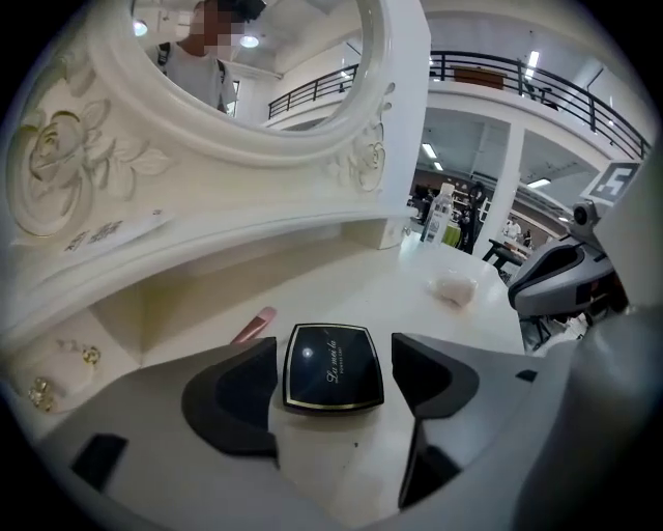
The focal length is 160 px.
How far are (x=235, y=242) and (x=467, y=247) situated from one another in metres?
1.528

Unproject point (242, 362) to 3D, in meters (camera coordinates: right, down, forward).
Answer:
(-0.042, 0.047, 0.060)

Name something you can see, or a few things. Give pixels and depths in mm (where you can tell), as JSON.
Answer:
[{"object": "slim pink stick", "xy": [253, 324], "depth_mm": 131}, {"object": "black compact", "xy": [333, 372]}, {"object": "smooth white desk", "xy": [341, 280], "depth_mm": 218}]

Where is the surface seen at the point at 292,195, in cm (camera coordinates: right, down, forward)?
(-6.4, -10.8, 23.8)

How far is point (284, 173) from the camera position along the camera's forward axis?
0.694 feet

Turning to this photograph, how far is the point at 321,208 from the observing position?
0.586 ft

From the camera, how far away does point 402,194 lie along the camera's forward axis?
72.0cm

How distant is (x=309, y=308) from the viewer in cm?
16.5

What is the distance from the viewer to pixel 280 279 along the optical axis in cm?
20.1

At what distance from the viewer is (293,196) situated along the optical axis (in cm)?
24.0

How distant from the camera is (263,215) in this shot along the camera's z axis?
12.6 cm

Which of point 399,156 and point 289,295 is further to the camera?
point 399,156

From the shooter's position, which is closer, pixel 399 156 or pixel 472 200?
pixel 399 156

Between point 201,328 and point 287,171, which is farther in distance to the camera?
point 287,171

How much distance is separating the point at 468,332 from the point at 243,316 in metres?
0.262

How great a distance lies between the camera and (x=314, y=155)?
8.70 inches

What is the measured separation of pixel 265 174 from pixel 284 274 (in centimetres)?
14.2

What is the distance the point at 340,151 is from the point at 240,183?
19.8 centimetres
